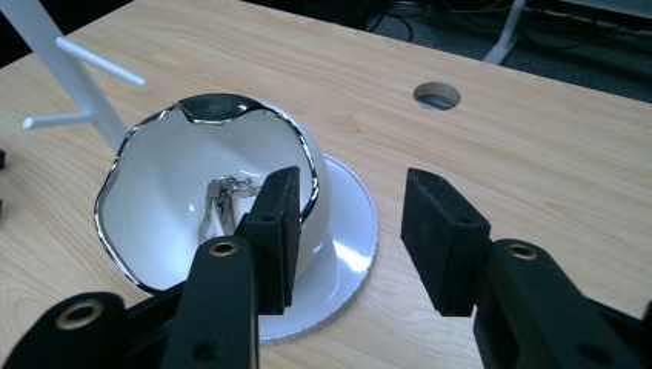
Relative to the camera, the point at (595, 219) sits at a depth of 25.8 cm.
Relative to the camera, the point at (145, 85) sits at a depth of 41.1 cm.
Relative to the camera, the point at (266, 82) sits at a depth of 39.6 cm.
Relative to the camera, the point at (186, 212) sits at a depth of 25.0 cm.
Relative to the camera, the point at (449, 249) sits at a depth of 7.7 cm.
Relative to the camera, the point at (508, 289) sits at a depth of 6.3 cm.
